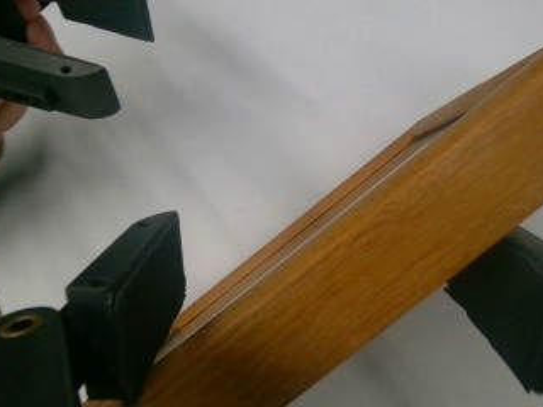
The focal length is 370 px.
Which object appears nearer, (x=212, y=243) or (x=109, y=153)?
(x=212, y=243)

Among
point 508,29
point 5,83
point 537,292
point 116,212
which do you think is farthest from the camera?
point 116,212

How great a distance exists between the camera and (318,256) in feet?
0.22

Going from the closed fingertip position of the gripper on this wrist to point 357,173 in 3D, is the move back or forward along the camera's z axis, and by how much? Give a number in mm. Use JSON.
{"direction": "forward", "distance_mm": 76}

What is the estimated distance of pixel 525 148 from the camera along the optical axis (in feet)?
0.19

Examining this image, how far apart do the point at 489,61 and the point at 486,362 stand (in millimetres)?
150

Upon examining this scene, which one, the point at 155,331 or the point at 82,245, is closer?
the point at 155,331

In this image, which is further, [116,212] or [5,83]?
[116,212]

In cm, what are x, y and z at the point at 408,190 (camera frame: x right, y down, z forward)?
(2.2, -0.2, 5.8)

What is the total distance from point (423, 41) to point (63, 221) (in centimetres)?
25.5

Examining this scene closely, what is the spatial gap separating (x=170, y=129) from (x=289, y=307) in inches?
8.27

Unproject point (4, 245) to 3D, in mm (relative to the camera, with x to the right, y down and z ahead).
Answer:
(-187, 29, 264)

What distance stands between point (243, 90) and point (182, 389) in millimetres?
207

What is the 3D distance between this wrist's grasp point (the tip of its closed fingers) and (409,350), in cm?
9.2

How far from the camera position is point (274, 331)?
0.06 m

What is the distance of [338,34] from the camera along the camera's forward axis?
9.00 inches

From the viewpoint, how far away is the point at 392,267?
66 millimetres

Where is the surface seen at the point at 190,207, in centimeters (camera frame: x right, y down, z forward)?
(-4.8, 0.3, 22.5)

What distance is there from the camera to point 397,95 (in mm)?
203

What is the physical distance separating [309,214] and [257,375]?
136mm

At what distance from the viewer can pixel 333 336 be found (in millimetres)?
68

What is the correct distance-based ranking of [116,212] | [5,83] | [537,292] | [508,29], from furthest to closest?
[116,212] → [508,29] → [5,83] → [537,292]

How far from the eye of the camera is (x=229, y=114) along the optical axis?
238 mm

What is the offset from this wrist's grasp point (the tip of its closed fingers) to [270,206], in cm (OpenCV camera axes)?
(-1.3, -0.5, 9.6)

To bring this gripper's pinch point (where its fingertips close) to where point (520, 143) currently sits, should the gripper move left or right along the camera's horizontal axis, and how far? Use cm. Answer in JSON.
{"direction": "right", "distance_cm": 2.7}

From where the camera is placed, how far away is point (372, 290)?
0.07m
